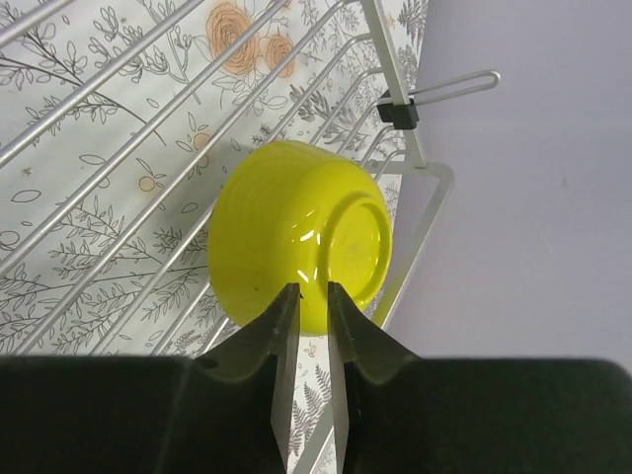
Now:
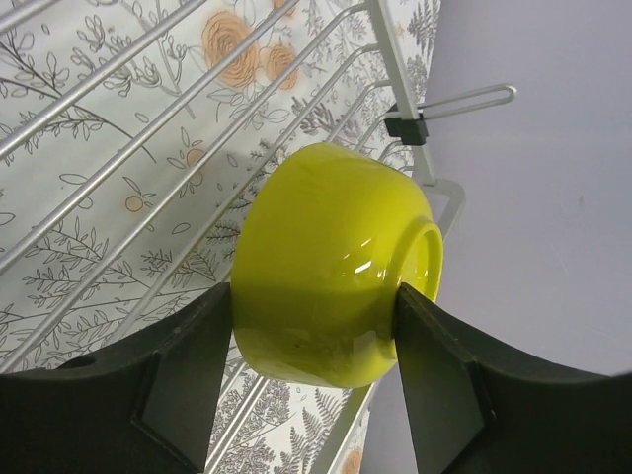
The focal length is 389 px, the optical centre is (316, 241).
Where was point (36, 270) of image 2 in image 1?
[60, 243]
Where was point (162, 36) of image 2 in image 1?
[171, 27]
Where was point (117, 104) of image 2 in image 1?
[130, 90]
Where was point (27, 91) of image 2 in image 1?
[50, 77]
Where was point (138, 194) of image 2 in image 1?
[150, 174]
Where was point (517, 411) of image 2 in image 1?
on the gripper
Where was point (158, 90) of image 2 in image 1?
[167, 77]
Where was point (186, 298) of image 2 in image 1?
[194, 274]
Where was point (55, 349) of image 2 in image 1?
[78, 318]
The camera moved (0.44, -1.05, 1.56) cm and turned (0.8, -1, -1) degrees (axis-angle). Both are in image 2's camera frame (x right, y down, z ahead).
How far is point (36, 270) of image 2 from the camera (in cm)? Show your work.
In image 1: (60, 243)
Lens distortion: small
Corrected for the turn = (60, 243) rotated by (-0.8, 1, 1) degrees = (70, 244)
Parallax in x = 70 - 36 = 34 px
Pixels from centre = 70 - 316 = -246 px
Depth = (focal length * move right - pixels from centre * move ahead) / parallax = (389 * 0.44 - (-246) * 1.56) / 34 = (171.16 - (-383.76)) / 34 = 554.92 / 34 = 16.3 cm
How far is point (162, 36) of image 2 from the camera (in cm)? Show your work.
In image 1: (171, 27)
Lens distortion: small
Corrected for the turn = (171, 27) rotated by (-0.8, 1, 1) degrees = (183, 33)
Parallax in x = 183 - 162 = 21 px
Pixels from centre = 183 - 316 = -133 px
Depth = (focal length * move right - pixels from centre * move ahead) / parallax = (389 * 0.44 - (-133) * 1.56) / 21 = (171.16 - (-207.48)) / 21 = 378.64 / 21 = 18.0 cm
